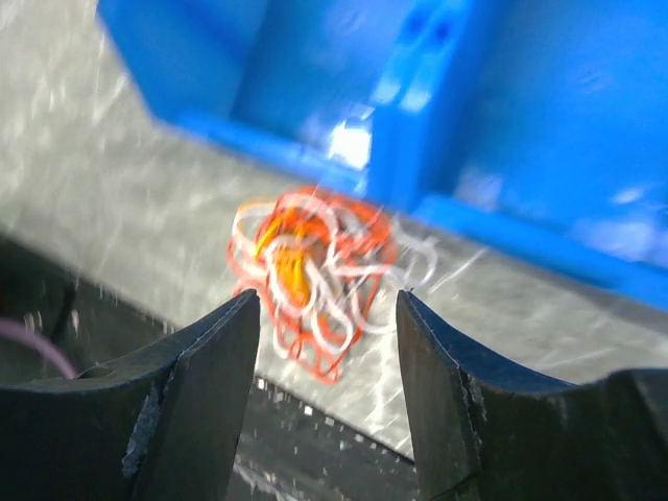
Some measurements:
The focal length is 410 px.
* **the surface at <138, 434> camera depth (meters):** 0.06
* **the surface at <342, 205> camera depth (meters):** 0.27
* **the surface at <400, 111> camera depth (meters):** 0.16
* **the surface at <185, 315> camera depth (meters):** 0.31
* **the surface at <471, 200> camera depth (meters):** 0.25
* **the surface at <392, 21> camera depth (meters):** 0.26
